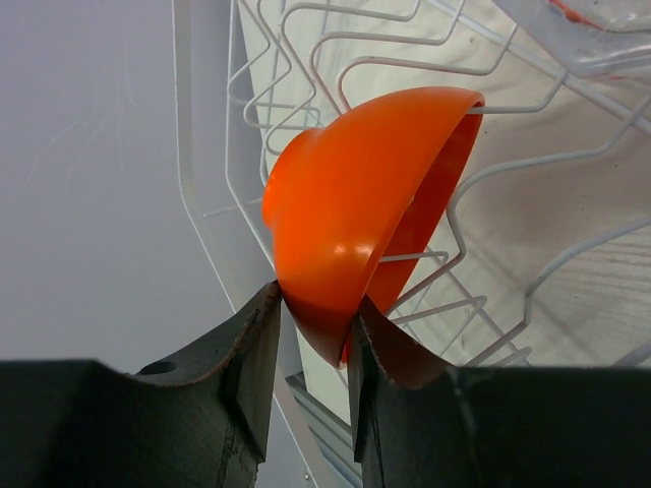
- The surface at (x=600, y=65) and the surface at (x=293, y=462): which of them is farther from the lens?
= surface at (x=293, y=462)
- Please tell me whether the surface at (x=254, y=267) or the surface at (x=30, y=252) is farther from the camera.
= surface at (x=254, y=267)
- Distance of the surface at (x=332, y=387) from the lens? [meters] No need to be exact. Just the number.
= 0.44
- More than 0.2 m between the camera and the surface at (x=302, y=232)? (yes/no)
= no
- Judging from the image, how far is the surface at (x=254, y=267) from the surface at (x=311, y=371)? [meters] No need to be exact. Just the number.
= 0.14
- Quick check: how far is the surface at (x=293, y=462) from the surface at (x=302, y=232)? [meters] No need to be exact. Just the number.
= 0.53
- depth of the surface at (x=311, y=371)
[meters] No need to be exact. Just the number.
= 0.47
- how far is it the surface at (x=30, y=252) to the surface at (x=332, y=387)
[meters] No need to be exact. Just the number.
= 0.33
